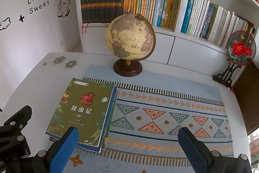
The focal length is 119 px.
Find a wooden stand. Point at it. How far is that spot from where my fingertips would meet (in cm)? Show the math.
Where the fingertips would meet: at (128, 126), depth ≈ 12.9 cm
Wooden stand: at (127, 68), depth ≈ 53.7 cm
Forward = object depth - fingertip depth = 53.7 - 12.9 = 40.8 cm
Right of the fingertips ≈ 0.1 cm
Down from the fingertips ≈ -15.2 cm
Distance = √(forward² + right² + down²) = √(40.8² + 0.1² + (-15.2)²) = 43.5 cm
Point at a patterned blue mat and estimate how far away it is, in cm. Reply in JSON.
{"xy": [166, 115], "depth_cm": 40.7}
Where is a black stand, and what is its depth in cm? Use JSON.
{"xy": [225, 77], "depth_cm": 52.1}
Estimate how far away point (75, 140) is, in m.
0.102
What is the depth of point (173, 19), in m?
0.461
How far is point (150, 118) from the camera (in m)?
0.399
